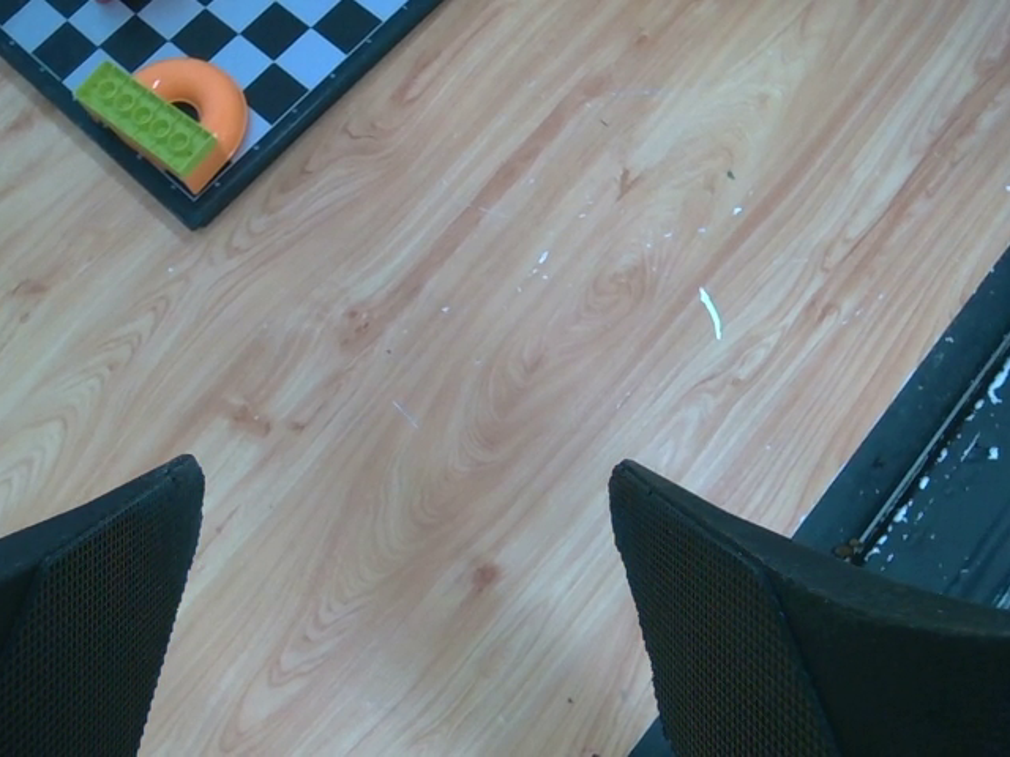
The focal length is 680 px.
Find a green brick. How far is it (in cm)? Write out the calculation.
Position in the image: (150, 122)
Edges: (130, 139), (159, 98)
Span in the image = √((159 - 130)² + (139 - 98)²) = 50 px
Real span ≈ 3.2 cm
Depth = focal length × real span / span in the image = 680 × 3.2 / 50 = 43.5 cm
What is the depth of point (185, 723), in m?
0.378
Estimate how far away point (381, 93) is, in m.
0.470
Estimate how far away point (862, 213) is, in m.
0.420
